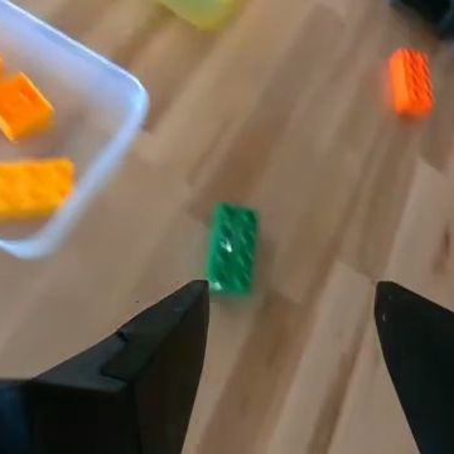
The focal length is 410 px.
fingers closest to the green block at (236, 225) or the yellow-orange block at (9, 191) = the green block
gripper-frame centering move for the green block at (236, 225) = 3.0 cm to the left and 4.1 cm down
